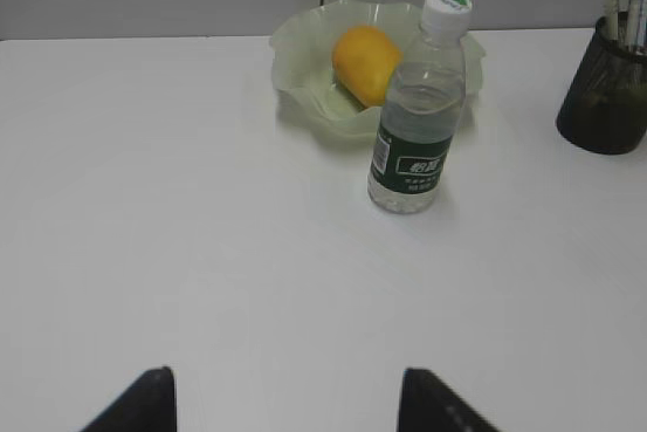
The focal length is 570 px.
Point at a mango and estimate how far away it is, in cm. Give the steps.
Pixel: (365, 64)
Edge pixels: (344, 87), (391, 40)
Size in pixels = sqrt((391 - 344)**2 + (87 - 40)**2) = 66 px
Actual size ~ 6.6 cm
Distance from the camera = focal length * actual size / size in pixels = 570 * 6.6 / 66 = 57.0 cm
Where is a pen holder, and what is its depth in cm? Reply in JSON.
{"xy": [603, 100], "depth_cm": 51.5}
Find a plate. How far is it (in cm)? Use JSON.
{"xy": [302, 60], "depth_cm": 59.7}
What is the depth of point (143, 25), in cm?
66.9
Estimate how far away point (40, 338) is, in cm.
39.8
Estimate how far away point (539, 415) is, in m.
0.365
